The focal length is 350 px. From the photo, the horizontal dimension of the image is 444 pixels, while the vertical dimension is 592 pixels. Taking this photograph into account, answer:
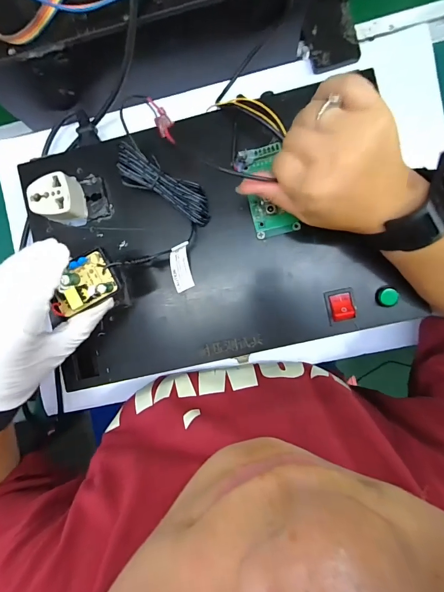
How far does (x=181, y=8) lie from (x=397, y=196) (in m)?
0.228

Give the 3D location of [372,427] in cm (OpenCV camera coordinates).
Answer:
(10.7, 9.4, 24.8)

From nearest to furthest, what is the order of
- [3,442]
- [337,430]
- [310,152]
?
1. [310,152]
2. [337,430]
3. [3,442]

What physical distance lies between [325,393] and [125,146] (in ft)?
0.905

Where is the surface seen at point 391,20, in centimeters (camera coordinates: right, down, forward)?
(18.0, -29.3, 37.2)

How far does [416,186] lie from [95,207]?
27.2 centimetres

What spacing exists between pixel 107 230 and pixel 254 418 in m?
0.218

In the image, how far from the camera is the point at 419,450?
225 mm

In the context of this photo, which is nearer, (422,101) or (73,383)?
(73,383)

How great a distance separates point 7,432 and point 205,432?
194 mm

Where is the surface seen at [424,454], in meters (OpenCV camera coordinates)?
(0.128, 0.100, 0.221)

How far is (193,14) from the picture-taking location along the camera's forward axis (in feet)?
0.942

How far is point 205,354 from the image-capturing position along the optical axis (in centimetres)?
32.7

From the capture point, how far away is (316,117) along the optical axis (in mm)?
227

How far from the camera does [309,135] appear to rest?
22.7cm

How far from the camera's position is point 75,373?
340mm

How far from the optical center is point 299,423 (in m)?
0.262

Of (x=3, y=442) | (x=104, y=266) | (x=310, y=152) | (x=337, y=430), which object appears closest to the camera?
(x=310, y=152)

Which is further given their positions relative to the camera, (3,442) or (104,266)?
(3,442)

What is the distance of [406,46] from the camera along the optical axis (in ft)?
1.235

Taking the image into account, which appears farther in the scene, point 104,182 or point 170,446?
point 104,182

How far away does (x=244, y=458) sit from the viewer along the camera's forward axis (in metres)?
0.109

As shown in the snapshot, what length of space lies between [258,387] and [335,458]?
0.098 meters
